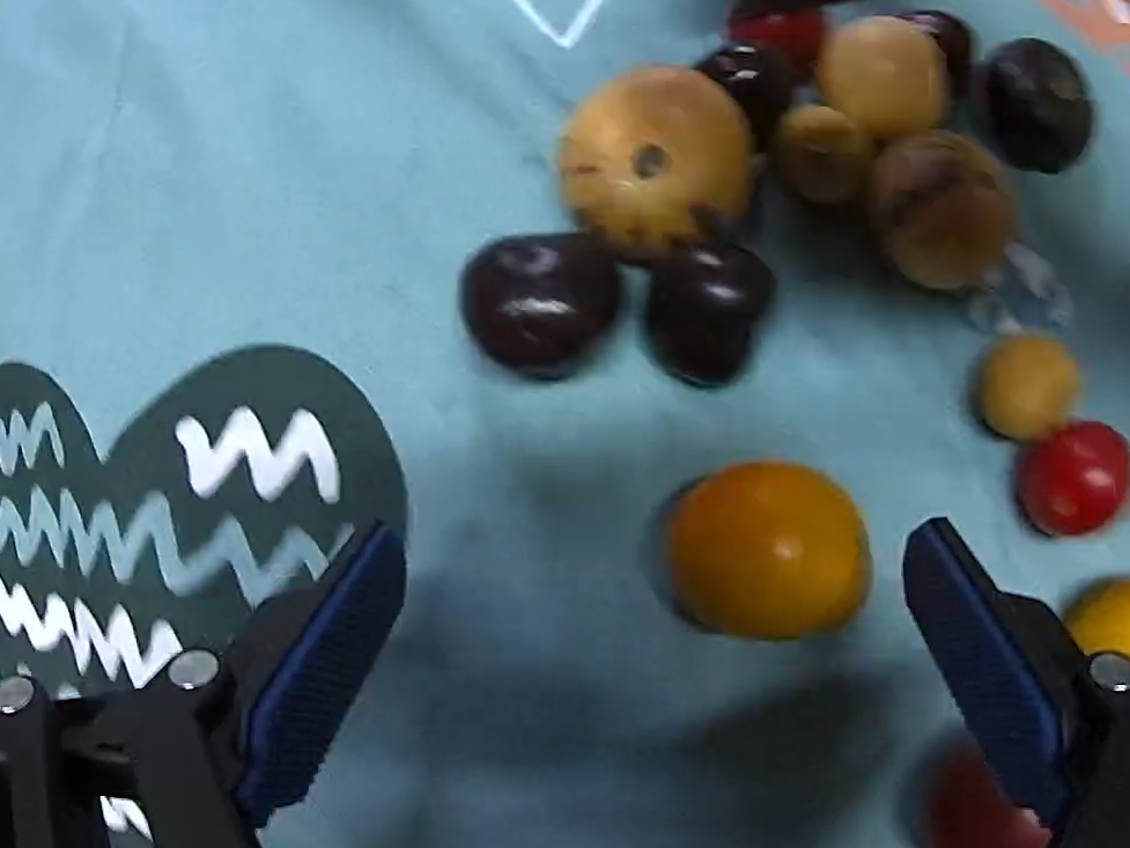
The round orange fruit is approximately 1.6 inches in width.
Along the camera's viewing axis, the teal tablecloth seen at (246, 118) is 6.8 inches out.
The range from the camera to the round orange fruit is 4.9 inches.
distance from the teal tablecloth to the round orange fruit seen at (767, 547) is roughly 7.0 inches
